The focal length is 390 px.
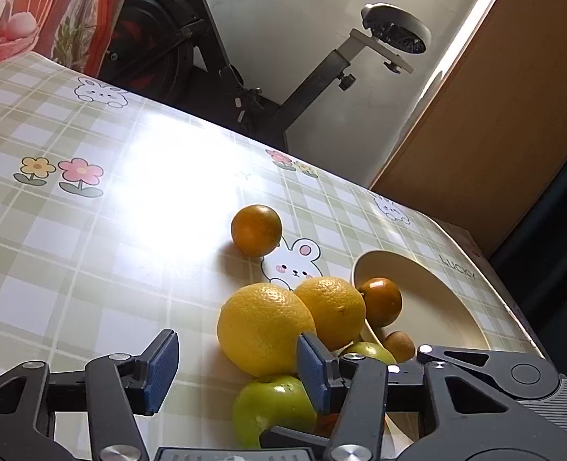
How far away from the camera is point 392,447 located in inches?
9.64

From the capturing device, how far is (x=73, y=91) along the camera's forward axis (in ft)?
1.34

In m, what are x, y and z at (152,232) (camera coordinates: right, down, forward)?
(-0.102, 0.001, 0.296)

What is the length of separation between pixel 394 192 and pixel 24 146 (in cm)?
71.0

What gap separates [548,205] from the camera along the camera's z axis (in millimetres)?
703

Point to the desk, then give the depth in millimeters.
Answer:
(33,260), 213 millimeters

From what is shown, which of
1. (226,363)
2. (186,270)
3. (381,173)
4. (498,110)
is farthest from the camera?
(381,173)

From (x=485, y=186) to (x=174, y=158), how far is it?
655 millimetres

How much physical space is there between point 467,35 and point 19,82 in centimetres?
81.8

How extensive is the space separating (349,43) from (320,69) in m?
0.11

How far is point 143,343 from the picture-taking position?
0.22 m

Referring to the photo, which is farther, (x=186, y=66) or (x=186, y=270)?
(x=186, y=66)

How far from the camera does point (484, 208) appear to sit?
0.78 meters

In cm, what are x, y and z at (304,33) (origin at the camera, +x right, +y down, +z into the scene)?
(9.2, -70.5, 128.6)

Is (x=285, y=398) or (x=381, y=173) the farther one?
(x=381, y=173)

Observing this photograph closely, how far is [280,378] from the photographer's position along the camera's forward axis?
200 millimetres

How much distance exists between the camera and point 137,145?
15.14 inches

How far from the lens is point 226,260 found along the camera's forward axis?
31.8cm
